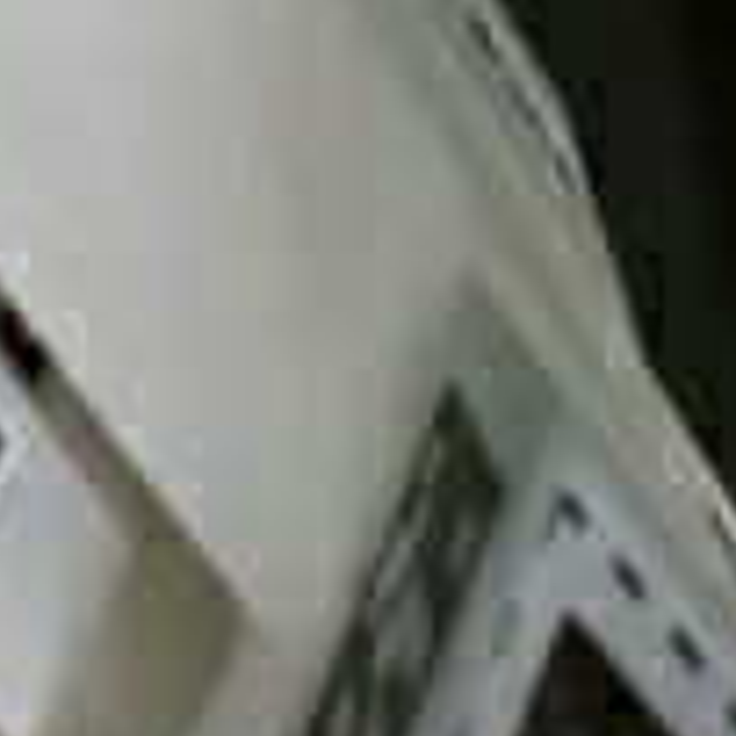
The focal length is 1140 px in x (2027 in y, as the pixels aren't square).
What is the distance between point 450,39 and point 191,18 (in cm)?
3.5

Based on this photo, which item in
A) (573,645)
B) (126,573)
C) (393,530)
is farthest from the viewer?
(126,573)

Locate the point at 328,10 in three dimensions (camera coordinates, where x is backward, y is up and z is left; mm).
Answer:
(-100, 18, 3)

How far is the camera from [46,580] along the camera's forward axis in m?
0.189

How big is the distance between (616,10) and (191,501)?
11.2 cm

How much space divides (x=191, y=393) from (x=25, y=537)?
9.1cm

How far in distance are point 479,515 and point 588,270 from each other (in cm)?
6.5

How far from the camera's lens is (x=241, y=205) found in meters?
0.103

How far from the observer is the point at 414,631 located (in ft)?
0.272

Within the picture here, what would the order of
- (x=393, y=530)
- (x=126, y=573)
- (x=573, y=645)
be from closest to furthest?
1. (x=573, y=645)
2. (x=393, y=530)
3. (x=126, y=573)

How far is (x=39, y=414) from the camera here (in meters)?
0.185

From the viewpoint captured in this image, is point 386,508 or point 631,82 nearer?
point 386,508

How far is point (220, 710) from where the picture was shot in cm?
11.7

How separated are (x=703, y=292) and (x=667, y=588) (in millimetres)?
140

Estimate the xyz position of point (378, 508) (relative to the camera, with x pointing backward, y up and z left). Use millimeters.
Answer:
(-104, -7, -1)

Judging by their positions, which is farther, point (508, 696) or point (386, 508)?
point (386, 508)

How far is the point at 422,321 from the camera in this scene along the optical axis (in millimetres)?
104

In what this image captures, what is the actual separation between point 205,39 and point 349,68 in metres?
0.012

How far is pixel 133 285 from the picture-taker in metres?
0.105

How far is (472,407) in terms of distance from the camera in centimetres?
8.8

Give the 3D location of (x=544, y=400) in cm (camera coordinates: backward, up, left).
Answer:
(-7.4, -0.1, -1.2)

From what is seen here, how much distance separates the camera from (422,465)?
96mm

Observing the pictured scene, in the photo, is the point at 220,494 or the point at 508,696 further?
the point at 220,494
